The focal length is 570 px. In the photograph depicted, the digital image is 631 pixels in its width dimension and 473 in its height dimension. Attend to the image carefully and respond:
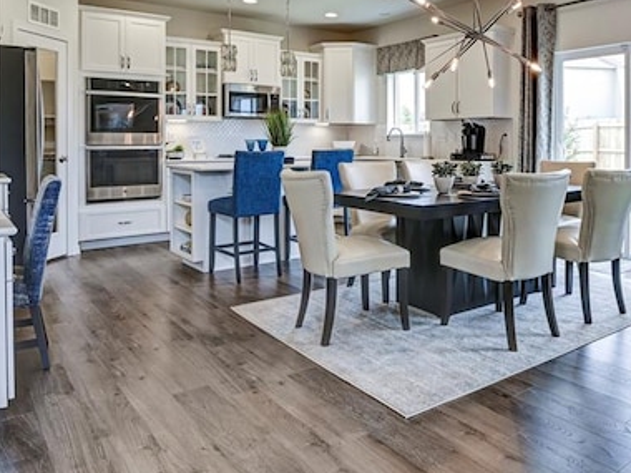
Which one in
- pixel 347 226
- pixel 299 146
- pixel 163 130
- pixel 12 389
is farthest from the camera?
pixel 299 146

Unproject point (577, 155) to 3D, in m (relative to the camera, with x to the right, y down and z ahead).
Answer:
(2.71, -0.84, 5.59)

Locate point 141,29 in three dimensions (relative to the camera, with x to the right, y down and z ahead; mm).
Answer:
(-1868, -2278, 6426)

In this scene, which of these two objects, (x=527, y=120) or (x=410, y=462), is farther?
(x=527, y=120)

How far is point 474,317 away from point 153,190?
13.9 feet

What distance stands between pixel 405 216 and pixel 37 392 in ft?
6.39

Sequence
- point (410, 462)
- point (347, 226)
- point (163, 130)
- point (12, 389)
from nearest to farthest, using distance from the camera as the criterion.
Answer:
1. point (410, 462)
2. point (12, 389)
3. point (347, 226)
4. point (163, 130)

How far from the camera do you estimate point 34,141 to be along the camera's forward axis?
206 inches

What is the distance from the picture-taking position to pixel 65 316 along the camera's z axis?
4017 mm

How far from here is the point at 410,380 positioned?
2715 millimetres

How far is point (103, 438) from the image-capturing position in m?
2.37

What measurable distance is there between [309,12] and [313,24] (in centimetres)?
77

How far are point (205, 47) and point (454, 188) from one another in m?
4.42

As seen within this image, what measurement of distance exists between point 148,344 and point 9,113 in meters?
2.84

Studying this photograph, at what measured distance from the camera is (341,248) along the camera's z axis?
3336mm

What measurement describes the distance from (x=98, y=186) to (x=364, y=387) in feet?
14.9

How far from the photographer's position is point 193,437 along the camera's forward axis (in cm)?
234

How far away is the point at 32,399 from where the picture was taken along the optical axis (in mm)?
2753

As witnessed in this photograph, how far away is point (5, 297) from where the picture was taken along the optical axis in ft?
7.95

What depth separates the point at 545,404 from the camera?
7.92ft

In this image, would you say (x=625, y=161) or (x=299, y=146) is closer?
(x=625, y=161)

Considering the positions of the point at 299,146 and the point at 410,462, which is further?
the point at 299,146

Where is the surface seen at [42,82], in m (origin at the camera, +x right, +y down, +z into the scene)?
(-2.45, -1.42, 5.51)
